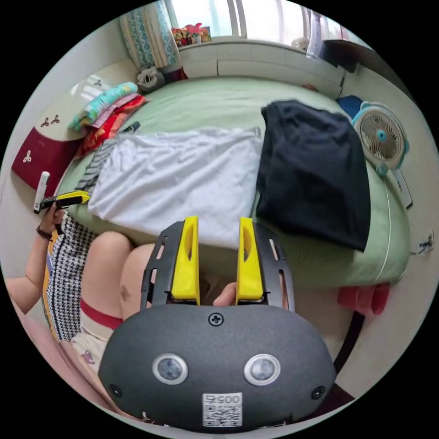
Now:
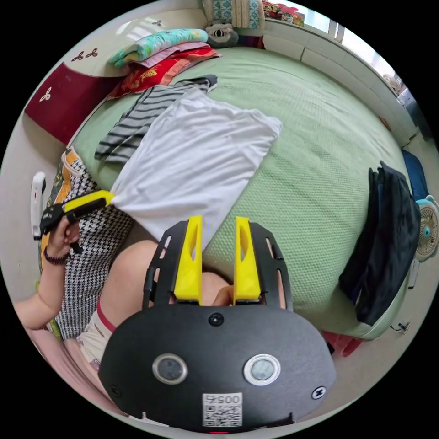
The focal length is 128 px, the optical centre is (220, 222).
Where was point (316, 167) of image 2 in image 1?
[204, 145]
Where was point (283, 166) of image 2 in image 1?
[177, 157]
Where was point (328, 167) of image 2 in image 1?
[217, 140]
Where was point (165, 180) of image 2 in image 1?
[112, 197]
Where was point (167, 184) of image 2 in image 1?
[113, 199]
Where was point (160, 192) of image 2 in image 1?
[110, 206]
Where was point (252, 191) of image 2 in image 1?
[158, 181]
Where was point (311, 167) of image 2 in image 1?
[200, 147]
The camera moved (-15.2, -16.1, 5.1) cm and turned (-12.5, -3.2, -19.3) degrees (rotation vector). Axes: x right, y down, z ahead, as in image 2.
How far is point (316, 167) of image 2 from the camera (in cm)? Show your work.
Same point in image 1: (204, 145)
Lens distortion: too large to triangulate
Depth: about 21.9 cm
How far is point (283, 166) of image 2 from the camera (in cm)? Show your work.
Same point in image 1: (177, 157)
Lens distortion: too large to triangulate
Depth: about 22.7 cm
